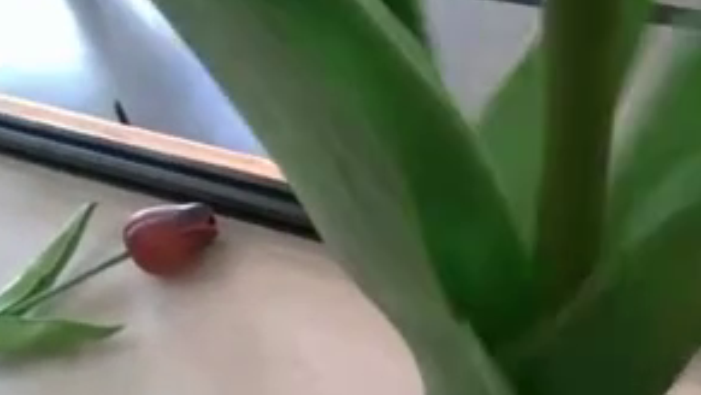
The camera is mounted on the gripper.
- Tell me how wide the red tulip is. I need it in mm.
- 45mm
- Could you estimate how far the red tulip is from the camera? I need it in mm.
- 387mm
